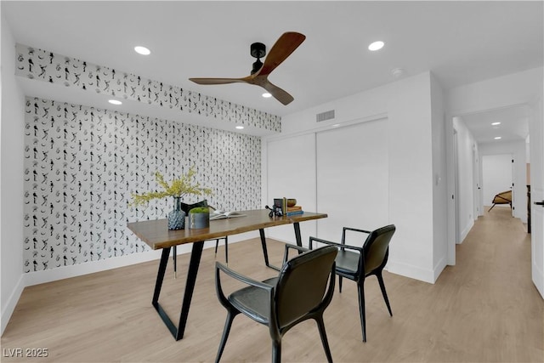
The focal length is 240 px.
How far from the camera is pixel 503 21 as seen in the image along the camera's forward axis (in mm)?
1894

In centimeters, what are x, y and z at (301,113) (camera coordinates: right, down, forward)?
(53, -123, 425)

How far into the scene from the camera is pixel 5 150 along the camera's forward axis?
1875 mm

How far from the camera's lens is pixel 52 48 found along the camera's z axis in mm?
2270

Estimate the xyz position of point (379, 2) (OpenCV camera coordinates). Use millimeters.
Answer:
(775, -1292, 1701)

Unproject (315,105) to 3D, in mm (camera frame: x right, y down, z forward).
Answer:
(738, -1275, 3979)

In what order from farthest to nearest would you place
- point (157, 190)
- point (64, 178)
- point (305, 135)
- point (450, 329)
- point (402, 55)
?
point (305, 135) > point (157, 190) > point (64, 178) > point (402, 55) > point (450, 329)

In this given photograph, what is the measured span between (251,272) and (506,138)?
8459 millimetres

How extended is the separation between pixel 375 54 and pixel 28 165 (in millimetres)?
3942

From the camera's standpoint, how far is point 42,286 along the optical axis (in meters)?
2.63

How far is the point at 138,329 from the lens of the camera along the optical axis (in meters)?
1.86

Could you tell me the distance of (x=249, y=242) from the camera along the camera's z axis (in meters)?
4.48

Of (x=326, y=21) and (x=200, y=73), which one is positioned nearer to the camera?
(x=326, y=21)

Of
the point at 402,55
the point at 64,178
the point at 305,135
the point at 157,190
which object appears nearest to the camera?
the point at 402,55

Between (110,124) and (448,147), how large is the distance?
4.62 meters

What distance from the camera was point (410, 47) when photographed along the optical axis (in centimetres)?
226

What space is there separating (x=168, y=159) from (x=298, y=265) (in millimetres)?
3210

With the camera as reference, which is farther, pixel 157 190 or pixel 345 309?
pixel 157 190

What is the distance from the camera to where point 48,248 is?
2762mm

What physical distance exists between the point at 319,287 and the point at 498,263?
346 cm

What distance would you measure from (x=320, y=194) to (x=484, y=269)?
2340 millimetres

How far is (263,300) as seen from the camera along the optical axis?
1414 mm

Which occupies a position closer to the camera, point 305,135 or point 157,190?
point 157,190
